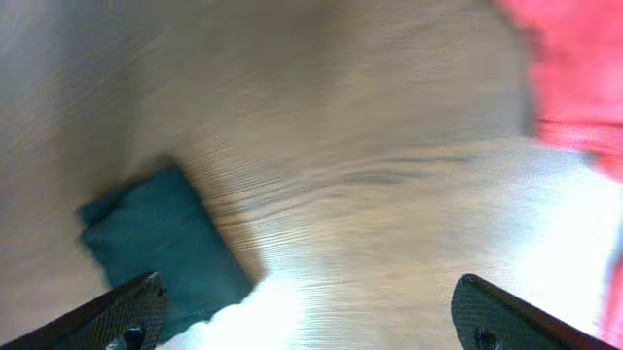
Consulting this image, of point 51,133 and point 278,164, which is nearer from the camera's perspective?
point 278,164

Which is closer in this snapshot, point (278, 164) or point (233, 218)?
point (278, 164)

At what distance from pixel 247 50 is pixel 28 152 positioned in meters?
0.37

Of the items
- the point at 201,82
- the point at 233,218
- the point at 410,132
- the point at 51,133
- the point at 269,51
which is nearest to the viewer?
the point at 410,132

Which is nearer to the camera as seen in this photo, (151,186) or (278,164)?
(278,164)

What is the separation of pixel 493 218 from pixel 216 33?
24.7 cm

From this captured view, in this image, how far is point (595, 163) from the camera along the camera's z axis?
0.583ft

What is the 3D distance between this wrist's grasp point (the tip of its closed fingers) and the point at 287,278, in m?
0.21

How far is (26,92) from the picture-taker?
0.38 m

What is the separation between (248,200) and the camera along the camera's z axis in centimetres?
28.4

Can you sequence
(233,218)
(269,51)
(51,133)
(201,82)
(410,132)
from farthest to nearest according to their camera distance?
(51,133) → (233,218) → (201,82) → (269,51) → (410,132)

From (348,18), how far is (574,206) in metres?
0.18

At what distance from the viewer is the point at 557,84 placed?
0.17m

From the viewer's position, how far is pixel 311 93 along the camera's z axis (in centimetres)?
23.5

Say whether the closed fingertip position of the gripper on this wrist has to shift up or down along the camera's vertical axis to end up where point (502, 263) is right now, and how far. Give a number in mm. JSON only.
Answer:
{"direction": "down", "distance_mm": 26}

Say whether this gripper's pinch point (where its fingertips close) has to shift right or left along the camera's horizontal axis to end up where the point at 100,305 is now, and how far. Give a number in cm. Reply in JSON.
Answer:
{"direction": "left", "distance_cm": 4.6}

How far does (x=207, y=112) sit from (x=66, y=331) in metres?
0.24

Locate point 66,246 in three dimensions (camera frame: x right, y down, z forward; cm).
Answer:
(-33.6, 10.1, 43.4)

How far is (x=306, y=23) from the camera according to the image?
0.22 metres

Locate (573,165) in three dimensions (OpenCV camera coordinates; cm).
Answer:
(15.5, -0.5, 18.2)

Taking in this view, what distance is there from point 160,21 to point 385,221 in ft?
0.83

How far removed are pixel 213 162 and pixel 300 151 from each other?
9.0 cm

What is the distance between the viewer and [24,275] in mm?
510

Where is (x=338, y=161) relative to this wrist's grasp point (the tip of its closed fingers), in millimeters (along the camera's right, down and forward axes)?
(23, -44, 145)

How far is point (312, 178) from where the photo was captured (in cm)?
25.3

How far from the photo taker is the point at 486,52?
0.18m

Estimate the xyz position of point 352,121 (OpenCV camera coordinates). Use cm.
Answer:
(3.2, -3.8, 22.7)
